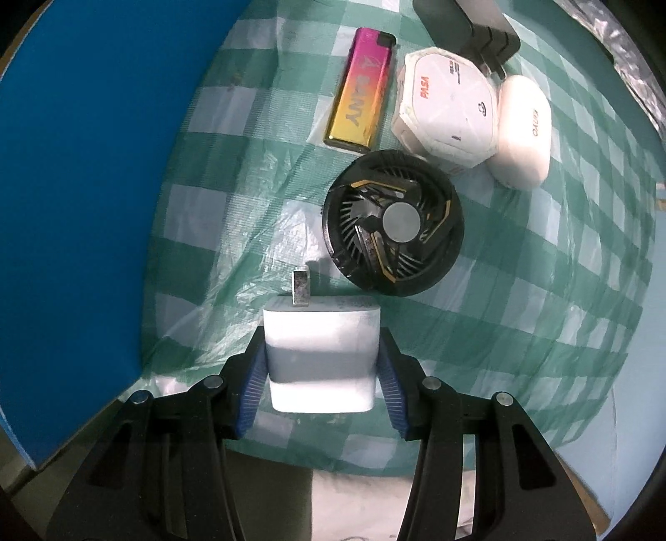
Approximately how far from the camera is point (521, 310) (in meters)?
0.144

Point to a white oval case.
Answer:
[522, 131]

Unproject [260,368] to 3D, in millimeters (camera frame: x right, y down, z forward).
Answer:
(-25, 41, 98)

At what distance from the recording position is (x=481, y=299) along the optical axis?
0.473ft

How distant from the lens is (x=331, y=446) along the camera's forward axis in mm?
162

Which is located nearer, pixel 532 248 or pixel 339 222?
pixel 339 222

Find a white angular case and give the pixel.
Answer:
[448,108]

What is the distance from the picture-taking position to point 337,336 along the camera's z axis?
0.106 meters

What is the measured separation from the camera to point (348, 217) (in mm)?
111

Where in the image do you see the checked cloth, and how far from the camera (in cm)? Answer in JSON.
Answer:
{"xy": [520, 291], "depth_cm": 14.2}

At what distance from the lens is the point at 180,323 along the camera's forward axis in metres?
0.151

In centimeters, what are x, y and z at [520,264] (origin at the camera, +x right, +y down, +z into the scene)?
(13.7, -0.3, 14.0)

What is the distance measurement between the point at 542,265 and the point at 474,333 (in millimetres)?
76

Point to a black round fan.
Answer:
(393,222)

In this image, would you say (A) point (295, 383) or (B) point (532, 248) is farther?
(B) point (532, 248)

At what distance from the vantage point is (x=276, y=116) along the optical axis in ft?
0.431

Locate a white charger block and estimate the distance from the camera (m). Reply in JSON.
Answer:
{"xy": [320, 354], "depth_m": 0.106}

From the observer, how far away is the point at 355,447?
0.533 ft

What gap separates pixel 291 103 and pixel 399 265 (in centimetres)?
11.2

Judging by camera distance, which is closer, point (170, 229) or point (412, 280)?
point (412, 280)

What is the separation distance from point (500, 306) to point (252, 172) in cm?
18.2

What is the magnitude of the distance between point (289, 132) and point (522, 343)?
0.720 ft
